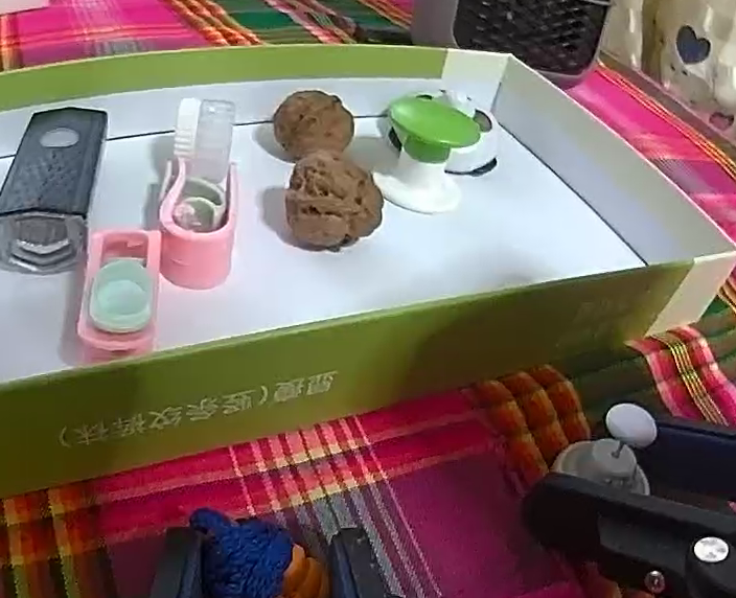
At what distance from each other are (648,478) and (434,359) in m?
0.07

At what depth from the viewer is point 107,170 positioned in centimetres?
20.8

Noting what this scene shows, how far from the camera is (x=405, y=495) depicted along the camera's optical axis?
5.61 inches

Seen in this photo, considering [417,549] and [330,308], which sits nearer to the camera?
[417,549]

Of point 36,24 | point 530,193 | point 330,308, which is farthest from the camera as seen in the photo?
point 36,24

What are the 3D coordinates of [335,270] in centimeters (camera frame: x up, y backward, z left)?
(0.9, -19.5, 1.0)

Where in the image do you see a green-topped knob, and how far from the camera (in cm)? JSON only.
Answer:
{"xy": [434, 145], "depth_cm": 21.7}

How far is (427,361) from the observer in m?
0.15

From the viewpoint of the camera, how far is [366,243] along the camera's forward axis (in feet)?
0.68

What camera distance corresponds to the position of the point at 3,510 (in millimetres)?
114

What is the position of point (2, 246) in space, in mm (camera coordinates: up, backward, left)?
(17, -155, 98)

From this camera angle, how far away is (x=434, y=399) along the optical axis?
164mm

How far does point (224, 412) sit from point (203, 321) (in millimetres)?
44

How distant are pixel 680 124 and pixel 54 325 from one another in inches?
16.40

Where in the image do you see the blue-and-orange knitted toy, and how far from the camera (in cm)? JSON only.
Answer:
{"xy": [261, 584], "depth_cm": 10.3}

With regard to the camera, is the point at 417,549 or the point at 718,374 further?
the point at 718,374

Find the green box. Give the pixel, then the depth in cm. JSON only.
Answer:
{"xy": [267, 396], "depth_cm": 13.2}

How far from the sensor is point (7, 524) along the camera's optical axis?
0.370 ft

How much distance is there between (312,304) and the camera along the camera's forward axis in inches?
7.14

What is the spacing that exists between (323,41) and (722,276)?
0.816 ft
